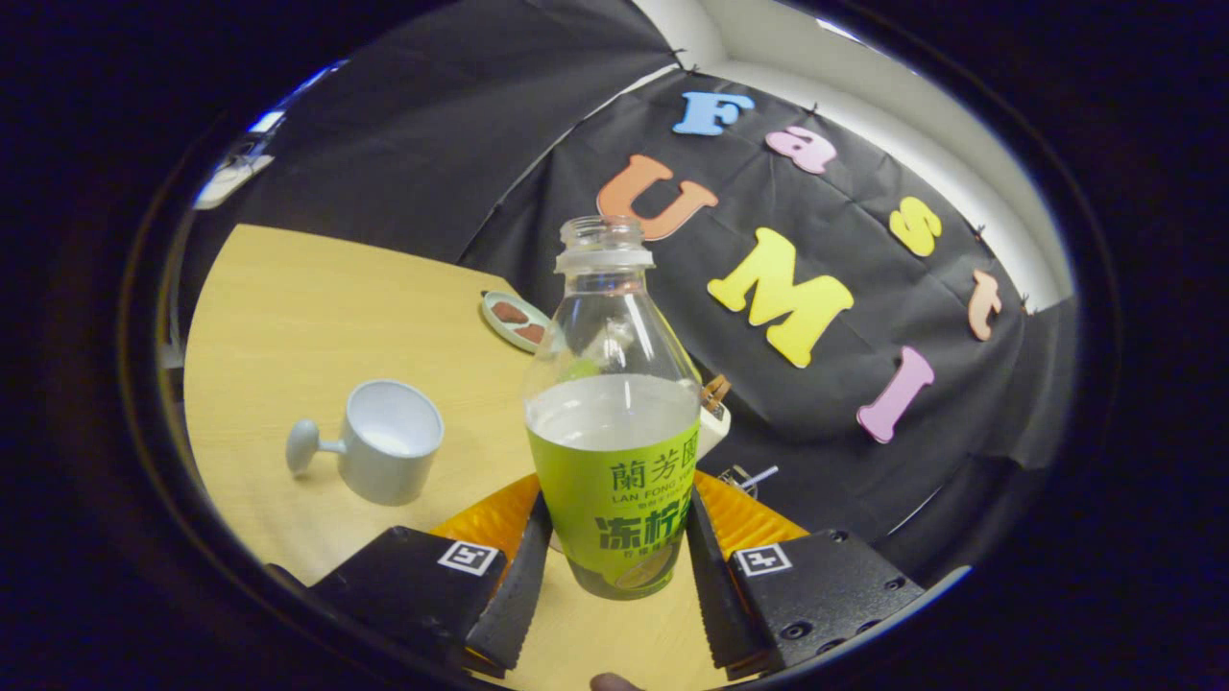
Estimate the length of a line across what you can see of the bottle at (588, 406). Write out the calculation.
Real span ≈ 5.8 cm
Edges: (525, 404), (699, 411)
Span in the image = sqrt((699 - 525)^2 + (411 - 404)^2) = 174 px
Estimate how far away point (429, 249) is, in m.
0.814
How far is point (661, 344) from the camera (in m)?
0.100
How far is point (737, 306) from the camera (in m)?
0.710
